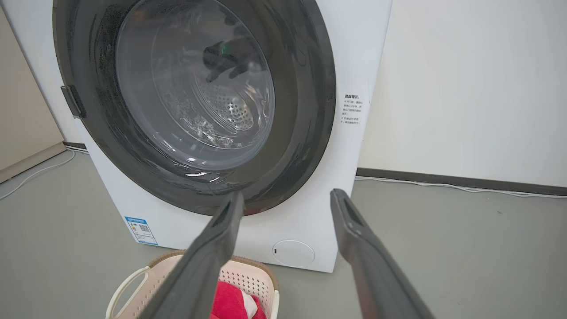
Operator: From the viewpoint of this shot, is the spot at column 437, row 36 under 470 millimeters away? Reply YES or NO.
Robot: NO
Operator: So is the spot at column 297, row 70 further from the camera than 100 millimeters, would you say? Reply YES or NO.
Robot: YES
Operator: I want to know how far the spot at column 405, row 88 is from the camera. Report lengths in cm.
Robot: 71.9 centimeters
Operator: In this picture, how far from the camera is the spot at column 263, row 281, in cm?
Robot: 48.5 centimeters
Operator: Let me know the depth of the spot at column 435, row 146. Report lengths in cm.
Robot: 81.7 centimeters
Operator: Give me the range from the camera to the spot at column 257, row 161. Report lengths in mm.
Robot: 409 millimeters
